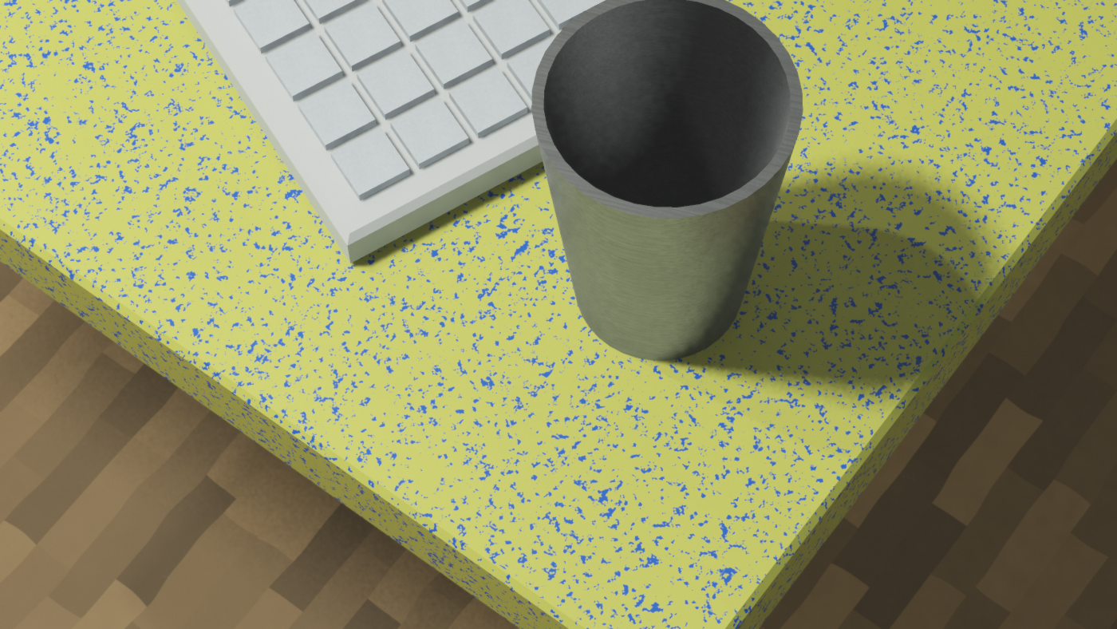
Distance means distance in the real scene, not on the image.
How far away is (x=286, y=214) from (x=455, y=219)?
47mm

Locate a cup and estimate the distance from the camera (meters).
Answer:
(665, 144), 0.708 meters

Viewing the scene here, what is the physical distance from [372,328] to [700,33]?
0.128 metres

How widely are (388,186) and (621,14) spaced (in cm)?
10.0

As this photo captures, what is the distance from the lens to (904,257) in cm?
73.2

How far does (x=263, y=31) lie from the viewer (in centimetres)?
75.0

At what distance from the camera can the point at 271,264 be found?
0.734 metres

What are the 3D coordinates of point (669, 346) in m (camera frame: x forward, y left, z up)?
(0.708, -0.030, -0.008)

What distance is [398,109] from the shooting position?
0.739 m

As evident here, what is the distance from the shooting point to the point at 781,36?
76.7 cm

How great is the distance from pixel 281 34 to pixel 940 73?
0.622 ft

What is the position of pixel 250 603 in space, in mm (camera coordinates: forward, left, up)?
(1412, 165, -155)

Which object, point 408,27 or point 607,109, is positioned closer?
point 607,109

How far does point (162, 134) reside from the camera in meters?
0.754

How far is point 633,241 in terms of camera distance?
646 millimetres

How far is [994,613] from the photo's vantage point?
4.607 feet
